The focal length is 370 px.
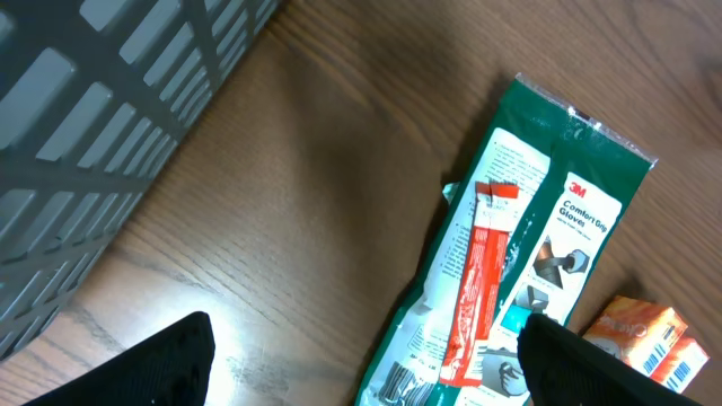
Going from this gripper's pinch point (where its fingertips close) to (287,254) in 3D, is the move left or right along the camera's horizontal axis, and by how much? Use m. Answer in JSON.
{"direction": "left", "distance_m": 0.056}

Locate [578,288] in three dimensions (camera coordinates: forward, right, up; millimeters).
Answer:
(291, 172, -68)

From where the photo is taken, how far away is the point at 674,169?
0.358m

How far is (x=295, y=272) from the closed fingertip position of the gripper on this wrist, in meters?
0.188

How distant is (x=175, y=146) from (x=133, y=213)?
2.22 inches

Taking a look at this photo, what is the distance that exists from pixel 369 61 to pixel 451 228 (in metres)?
0.148

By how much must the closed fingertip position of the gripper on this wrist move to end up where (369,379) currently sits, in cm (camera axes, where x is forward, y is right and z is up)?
(17.6, 0.5, -9.7)

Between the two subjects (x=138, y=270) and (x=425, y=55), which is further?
(x=425, y=55)

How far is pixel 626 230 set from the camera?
1.121 ft

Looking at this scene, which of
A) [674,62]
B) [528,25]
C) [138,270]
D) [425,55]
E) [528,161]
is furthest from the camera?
[674,62]

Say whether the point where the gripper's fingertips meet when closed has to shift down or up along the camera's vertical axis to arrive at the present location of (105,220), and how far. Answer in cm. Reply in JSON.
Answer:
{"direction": "up", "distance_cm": 2.4}

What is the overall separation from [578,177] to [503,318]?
0.123 m

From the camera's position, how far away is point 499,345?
28.1 centimetres

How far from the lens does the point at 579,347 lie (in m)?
0.073

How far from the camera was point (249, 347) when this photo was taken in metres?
0.266

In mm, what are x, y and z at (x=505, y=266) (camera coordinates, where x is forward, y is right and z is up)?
(273, 106, -47)

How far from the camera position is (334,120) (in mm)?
286

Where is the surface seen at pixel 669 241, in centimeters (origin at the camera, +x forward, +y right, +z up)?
(35.3, 29.8, -3.8)

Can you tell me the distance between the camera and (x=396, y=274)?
292mm

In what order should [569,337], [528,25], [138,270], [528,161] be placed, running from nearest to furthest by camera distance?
1. [569,337]
2. [138,270]
3. [528,161]
4. [528,25]

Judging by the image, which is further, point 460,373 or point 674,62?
point 674,62

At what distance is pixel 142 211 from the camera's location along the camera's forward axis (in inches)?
9.99

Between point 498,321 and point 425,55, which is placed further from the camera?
point 425,55

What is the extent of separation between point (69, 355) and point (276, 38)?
0.264 meters

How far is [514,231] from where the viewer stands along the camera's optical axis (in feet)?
0.892

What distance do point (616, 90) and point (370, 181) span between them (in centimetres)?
25.9

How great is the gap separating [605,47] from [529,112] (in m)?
0.152
